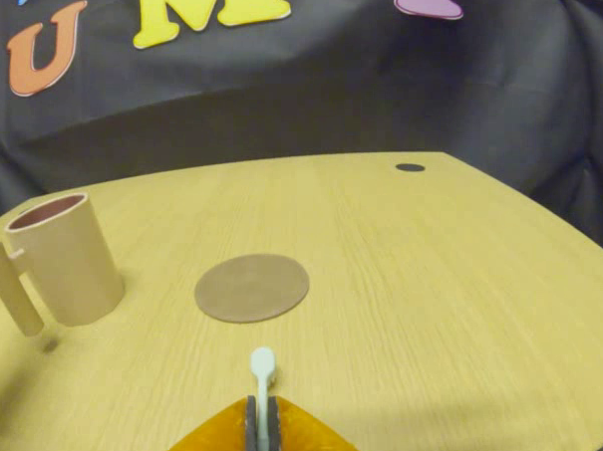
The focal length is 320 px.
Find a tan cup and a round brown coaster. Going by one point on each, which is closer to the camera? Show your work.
Tan cup: at (59, 254), depth ≈ 18.9 cm
Round brown coaster: at (253, 287), depth ≈ 24.6 cm
Compare the depths: 18.9 < 24.6
Answer: tan cup
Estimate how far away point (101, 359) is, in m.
0.191
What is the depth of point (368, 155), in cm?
57.8
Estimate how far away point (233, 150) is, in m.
0.630
